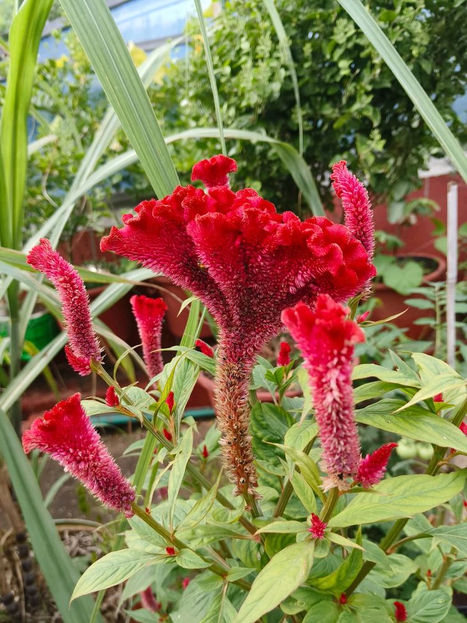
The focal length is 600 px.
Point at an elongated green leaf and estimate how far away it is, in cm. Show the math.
Position in the image: (114, 569)
Edges: (73, 592), (165, 554)
Apparent size = √((165 - 73)² + (592 - 554)²) = 100 px
True size ≈ 6.4 cm
Depth = focal length · true size / apparent size = 600 · 6.4 / 100 = 38.4 cm
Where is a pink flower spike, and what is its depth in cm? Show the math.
Position in the image: (330, 380)
Edges: (319, 296), (345, 486)
Apparent size = √((345 - 319)² + (486 - 296)²) = 192 px
True size ≈ 8.7 cm
Depth = focal length · true size / apparent size = 600 · 8.7 / 192 = 27.2 cm
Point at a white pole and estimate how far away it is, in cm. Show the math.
Position in the image: (451, 274)
Edges: (449, 365), (452, 182)
Apparent size = √((452 - 449)² + (365 - 182)²) = 183 px
True size ≈ 24.7 cm
Depth = focal length · true size / apparent size = 600 · 24.7 / 183 = 81.0 cm
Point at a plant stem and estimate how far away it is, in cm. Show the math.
Position in the image: (183, 546)
Edges: (131, 507), (250, 588)
Apparent size = √((250 - 131)² + (588 - 507)²) = 144 px
True size ≈ 9.1 cm
Depth = focal length · true size / apparent size = 600 · 9.1 / 144 = 37.9 cm
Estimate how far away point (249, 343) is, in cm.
35.6
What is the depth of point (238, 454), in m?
0.37
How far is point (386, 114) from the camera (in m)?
1.04
